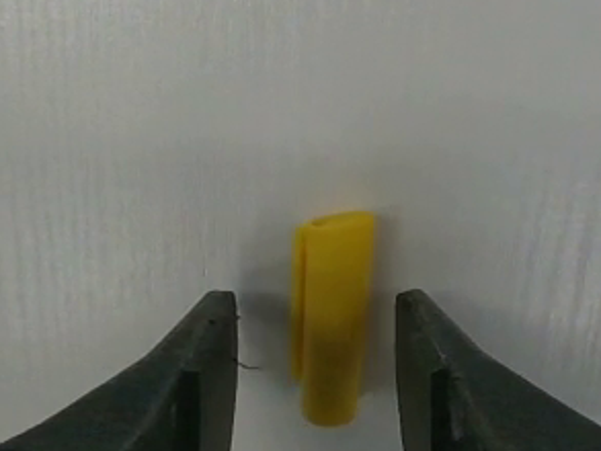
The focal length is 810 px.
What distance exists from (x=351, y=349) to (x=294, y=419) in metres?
0.02

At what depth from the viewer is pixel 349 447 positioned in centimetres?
16.4

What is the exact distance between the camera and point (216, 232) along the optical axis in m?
0.15

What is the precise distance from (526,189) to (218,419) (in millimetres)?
67

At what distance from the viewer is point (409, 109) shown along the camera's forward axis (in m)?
0.14

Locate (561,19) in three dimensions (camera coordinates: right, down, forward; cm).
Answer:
(4.4, -3.5, 13.4)

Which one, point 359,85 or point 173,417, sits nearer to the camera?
point 173,417

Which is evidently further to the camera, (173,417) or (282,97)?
(282,97)

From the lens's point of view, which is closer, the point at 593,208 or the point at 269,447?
the point at 593,208

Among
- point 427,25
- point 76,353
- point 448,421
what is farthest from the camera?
point 76,353

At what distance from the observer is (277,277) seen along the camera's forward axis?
15.4cm

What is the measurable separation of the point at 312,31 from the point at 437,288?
0.05m

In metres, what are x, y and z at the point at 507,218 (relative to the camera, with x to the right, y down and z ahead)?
(0.038, -0.001, 0.146)

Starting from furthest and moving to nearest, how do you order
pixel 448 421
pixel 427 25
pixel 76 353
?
pixel 76 353 > pixel 427 25 > pixel 448 421

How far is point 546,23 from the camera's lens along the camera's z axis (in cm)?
13.4

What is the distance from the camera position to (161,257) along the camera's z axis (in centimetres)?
15.5

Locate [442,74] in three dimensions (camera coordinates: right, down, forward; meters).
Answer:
(0.025, -0.026, 0.139)

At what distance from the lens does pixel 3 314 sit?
16.3 centimetres

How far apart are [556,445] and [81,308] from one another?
108 mm

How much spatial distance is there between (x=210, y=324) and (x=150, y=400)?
30 mm

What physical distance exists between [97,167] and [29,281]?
0.03 metres

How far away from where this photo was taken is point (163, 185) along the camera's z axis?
15.1cm

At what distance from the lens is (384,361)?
15.7 cm
